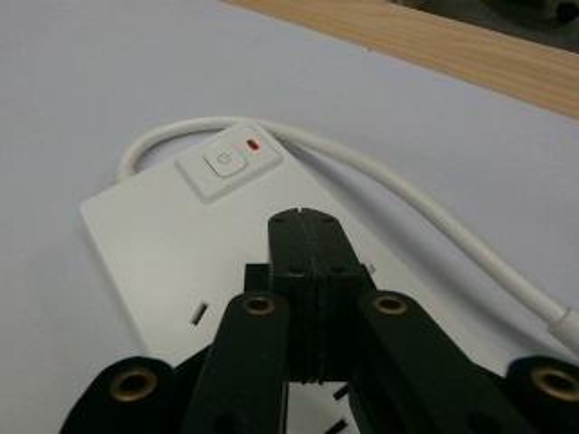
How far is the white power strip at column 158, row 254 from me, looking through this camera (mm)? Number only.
140

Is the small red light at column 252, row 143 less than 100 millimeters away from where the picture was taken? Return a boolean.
false

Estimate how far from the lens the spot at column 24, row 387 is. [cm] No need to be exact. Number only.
14

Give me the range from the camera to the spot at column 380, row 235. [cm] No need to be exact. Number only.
17

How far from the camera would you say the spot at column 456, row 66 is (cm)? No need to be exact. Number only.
27

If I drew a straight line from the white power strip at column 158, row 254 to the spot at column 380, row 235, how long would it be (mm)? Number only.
93

